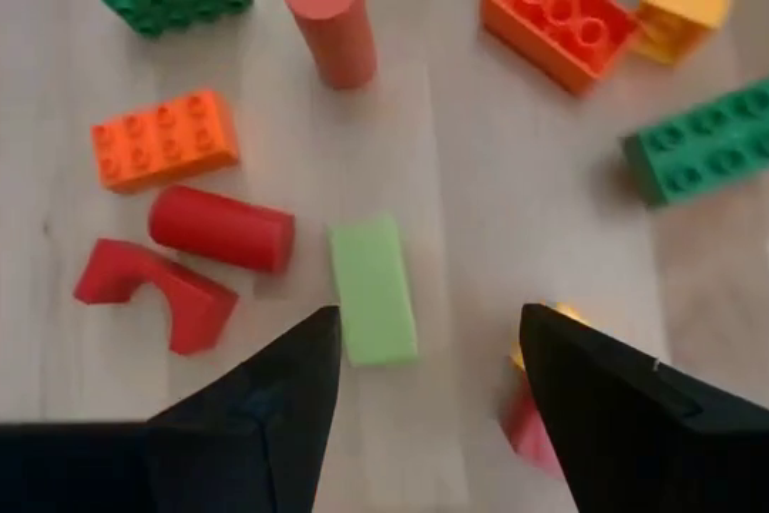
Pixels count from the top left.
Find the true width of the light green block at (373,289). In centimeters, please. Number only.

2.9

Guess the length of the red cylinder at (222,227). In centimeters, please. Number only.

6.2

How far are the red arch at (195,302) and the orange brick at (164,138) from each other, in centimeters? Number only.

7.9

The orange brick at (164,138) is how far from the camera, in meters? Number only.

0.214

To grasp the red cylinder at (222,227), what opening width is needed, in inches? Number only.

1.1

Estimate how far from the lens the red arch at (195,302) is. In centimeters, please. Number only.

19.8

